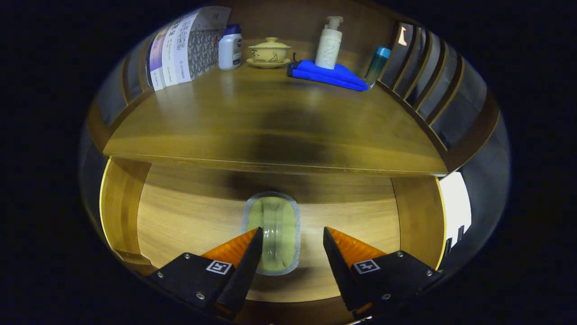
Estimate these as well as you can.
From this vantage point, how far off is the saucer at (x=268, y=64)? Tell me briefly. Approximately 202 mm.
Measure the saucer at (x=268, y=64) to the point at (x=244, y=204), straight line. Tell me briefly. About 279 mm.
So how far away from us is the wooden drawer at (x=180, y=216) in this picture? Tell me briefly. Depth: 167 mm.
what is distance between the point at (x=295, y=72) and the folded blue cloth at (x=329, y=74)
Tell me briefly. That's roughly 57 mm.
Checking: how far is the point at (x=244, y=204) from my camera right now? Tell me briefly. Roughly 199 mm from the viewpoint.
